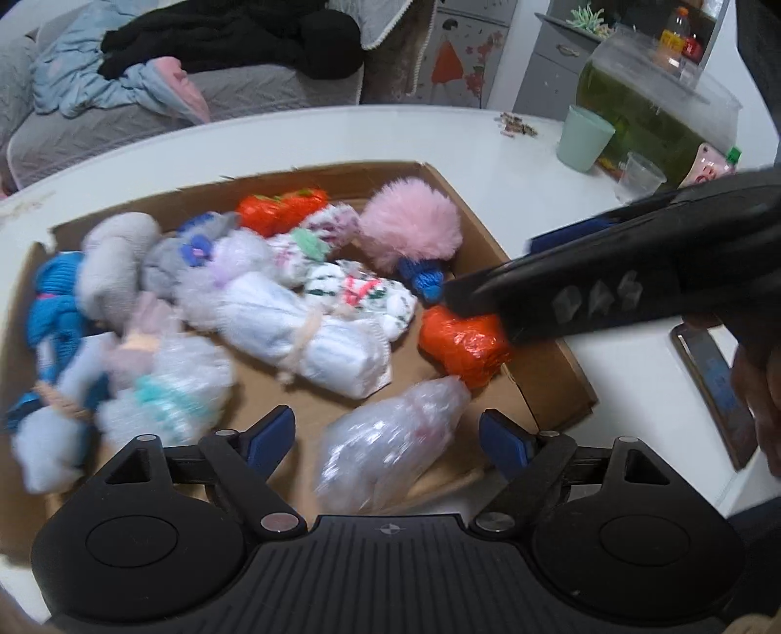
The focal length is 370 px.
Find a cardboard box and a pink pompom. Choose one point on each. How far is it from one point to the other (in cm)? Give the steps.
Cardboard box: pixel (554, 397), depth ≈ 17.9 cm
Pink pompom: pixel (408, 219), depth ≈ 21.0 cm
Difference across the image ≈ 12.7 cm
Depth difference = 21.0 - 17.9 = 3.1 cm
Straight-line distance = sqrt(difference across the image^2 + depth difference^2) = sqrt(12.7^2 + 3.1^2) = 13.1 cm
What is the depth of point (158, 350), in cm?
14.6
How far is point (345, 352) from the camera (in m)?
0.162
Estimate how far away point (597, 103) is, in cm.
41.4
